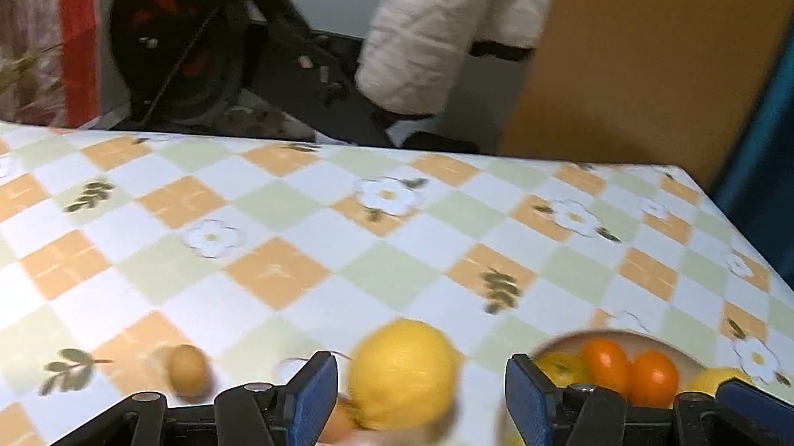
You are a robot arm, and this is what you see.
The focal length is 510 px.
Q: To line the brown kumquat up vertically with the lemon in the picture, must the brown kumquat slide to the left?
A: no
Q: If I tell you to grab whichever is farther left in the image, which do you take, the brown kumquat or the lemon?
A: the brown kumquat
